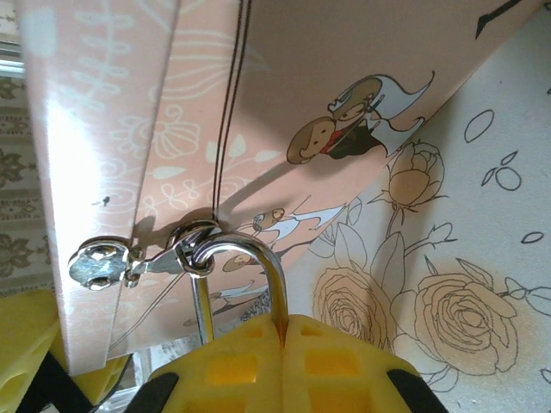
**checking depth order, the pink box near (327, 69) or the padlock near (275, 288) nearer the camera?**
the pink box

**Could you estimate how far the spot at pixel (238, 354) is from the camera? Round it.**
7cm

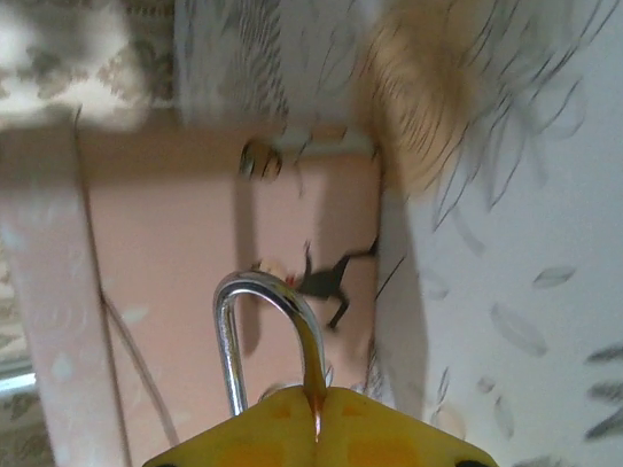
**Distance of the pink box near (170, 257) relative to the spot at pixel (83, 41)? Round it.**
33cm

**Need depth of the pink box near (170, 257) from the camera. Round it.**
10cm

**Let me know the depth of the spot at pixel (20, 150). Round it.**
8cm

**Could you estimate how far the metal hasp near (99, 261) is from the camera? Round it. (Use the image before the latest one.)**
7cm

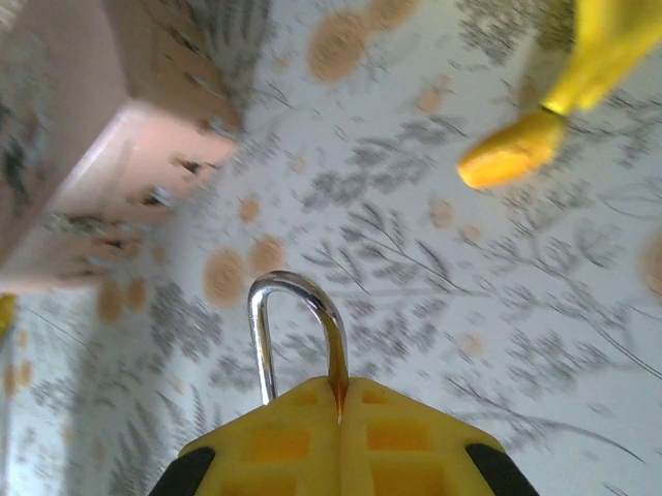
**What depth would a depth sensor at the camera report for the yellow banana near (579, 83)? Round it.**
15cm

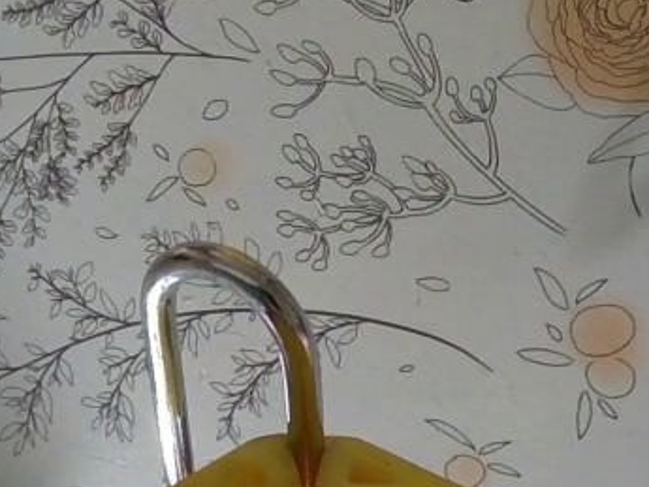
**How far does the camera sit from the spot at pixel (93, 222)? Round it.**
17cm

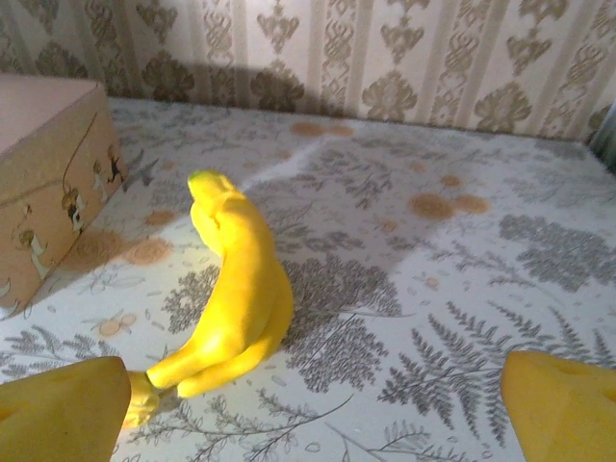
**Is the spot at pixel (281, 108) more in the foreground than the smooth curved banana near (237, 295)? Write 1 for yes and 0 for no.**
0

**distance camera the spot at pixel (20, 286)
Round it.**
23cm

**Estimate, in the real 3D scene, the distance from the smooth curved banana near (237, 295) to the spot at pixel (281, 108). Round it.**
37cm

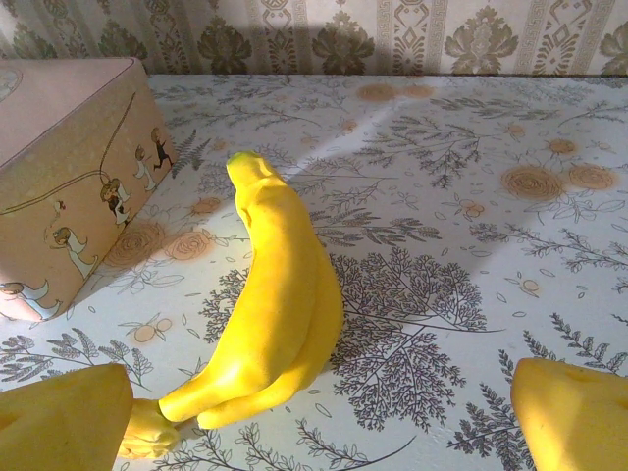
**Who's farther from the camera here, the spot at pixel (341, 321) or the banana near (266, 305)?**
the spot at pixel (341, 321)

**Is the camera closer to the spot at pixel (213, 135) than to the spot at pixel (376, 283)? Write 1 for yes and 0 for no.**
0

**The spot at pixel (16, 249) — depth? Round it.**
20cm

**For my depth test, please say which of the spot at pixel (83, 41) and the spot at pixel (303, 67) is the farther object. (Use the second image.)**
the spot at pixel (83, 41)

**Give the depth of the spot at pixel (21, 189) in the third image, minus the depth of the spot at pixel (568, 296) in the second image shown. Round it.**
21cm

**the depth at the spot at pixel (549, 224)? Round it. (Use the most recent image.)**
24cm

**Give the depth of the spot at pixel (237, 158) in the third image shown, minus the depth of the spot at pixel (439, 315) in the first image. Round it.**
20cm

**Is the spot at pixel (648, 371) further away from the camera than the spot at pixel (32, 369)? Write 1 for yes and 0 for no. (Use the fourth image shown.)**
0

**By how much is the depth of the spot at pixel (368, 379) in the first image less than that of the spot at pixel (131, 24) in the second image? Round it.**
29cm

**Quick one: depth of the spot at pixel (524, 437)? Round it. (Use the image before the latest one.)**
9cm

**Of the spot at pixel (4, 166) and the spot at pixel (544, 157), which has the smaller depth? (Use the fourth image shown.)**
the spot at pixel (544, 157)

